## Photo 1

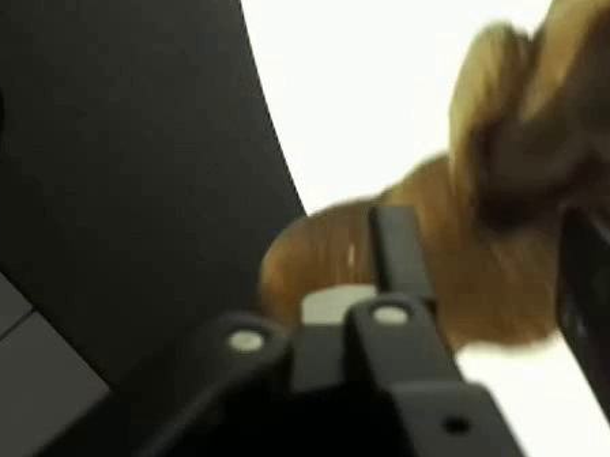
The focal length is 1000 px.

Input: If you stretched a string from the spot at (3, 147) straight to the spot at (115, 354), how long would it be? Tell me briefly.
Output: Close to 56 cm.
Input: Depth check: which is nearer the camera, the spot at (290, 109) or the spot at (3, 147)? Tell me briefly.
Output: The spot at (290, 109) is closer to the camera.
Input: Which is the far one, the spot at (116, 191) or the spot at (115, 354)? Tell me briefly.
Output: The more distant is the spot at (115, 354).
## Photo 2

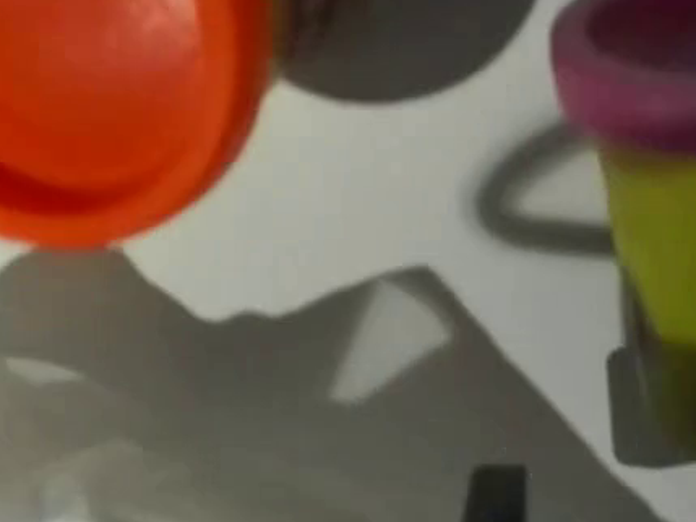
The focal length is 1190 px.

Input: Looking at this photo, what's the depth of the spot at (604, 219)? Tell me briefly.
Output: Estimated at 18 cm.
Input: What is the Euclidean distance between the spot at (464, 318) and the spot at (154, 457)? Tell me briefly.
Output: That's roughly 6 cm.
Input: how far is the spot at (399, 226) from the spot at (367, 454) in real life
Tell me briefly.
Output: About 4 cm apart.
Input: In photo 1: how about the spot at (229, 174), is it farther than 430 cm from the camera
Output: No
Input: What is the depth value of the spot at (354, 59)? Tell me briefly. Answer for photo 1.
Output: Somewhere near 43 cm.
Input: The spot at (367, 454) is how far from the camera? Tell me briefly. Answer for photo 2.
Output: 21 cm or so.
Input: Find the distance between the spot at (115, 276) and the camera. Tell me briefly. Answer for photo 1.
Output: Roughly 216 cm from the viewpoint.
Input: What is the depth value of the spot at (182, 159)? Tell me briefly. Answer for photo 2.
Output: It's 13 cm away.
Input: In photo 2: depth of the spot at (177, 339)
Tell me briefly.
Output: Looks like 21 cm.
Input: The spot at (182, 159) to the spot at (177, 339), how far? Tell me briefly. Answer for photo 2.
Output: I'd say 8 cm.
